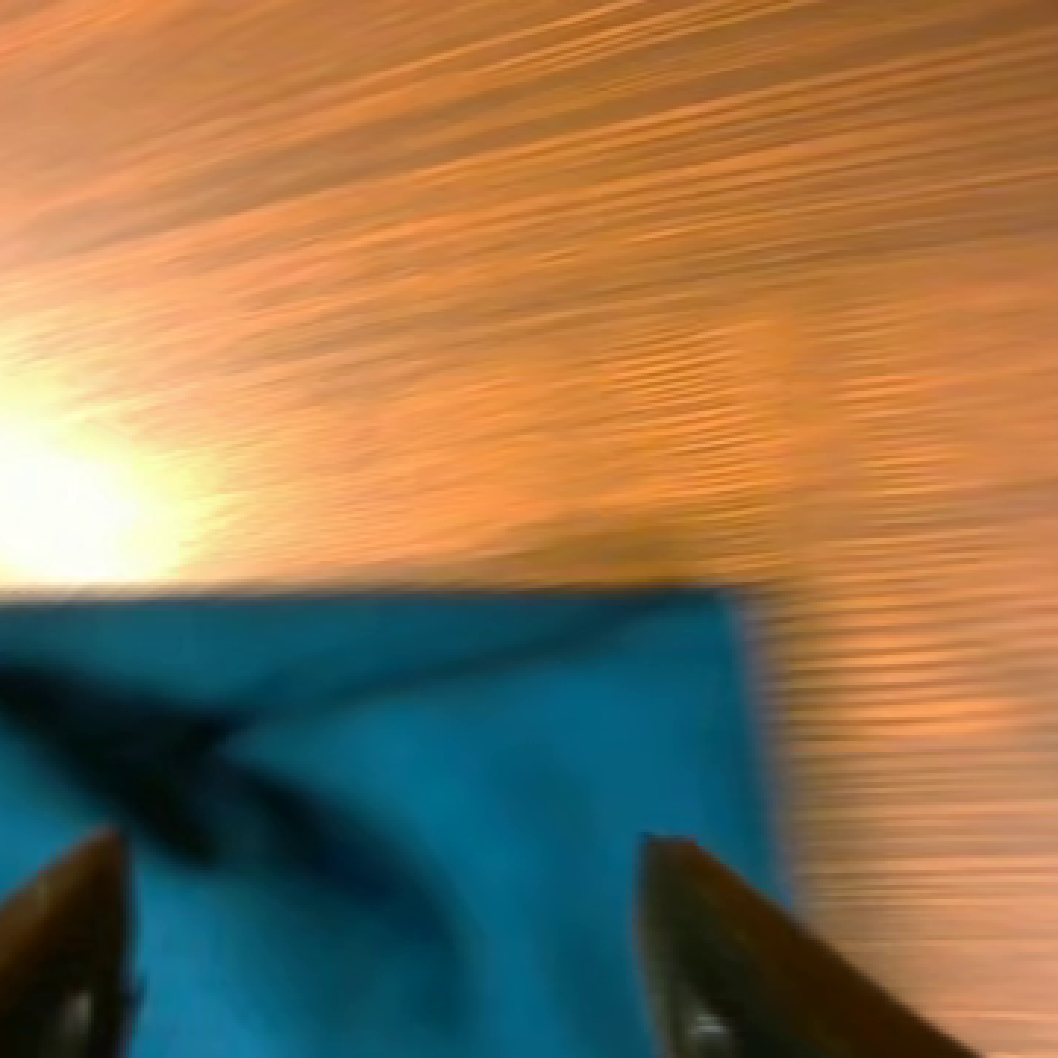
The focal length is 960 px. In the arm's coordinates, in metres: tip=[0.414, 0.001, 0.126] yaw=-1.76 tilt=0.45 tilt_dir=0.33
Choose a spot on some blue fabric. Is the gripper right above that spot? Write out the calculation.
Blue fabric: at (386, 765)
Where the gripper would land: (535, 657)
Gap right in the image ≈ -0.034 m
Gap up in the image ≈ -0.026 m
Image right, in the arm's axes = (cos(yaw), sin(yaw)) = (cos(-1.76), sin(-1.76)) = (-0.188, -0.982)
Image up, in the arm's axes = (-sin(yaw), cos(yaw)) = (0.982, -0.188)
Move = gap right · image right + gap up · image up = -0.034 · (-0.188, -0.982) + (-0.026) · (0.982, -0.188) = (-0.019, 0.038) m
Target = tip + move = (0.414, 0.001) + (-0.019, 0.038) = (0.395, 0.039) m
Length of the move = √((-0.019)² + 0.038²) = 0.042 m
Lined up (within 0.02 m)? 0.042 ≥ 0.02, so no
